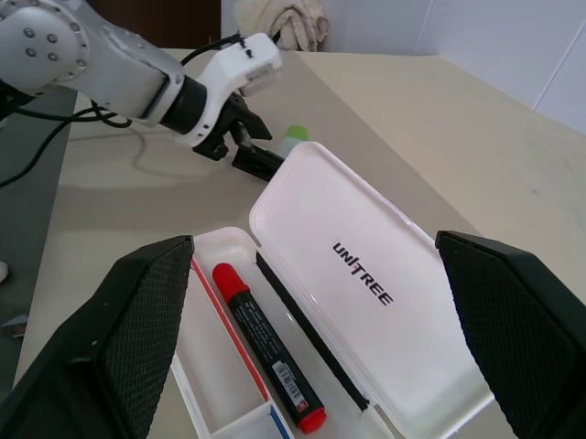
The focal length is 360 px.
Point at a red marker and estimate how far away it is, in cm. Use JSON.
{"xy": [304, 406], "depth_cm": 20.2}
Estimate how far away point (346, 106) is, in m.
0.550
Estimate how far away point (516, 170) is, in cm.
47.6
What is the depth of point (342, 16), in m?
1.066
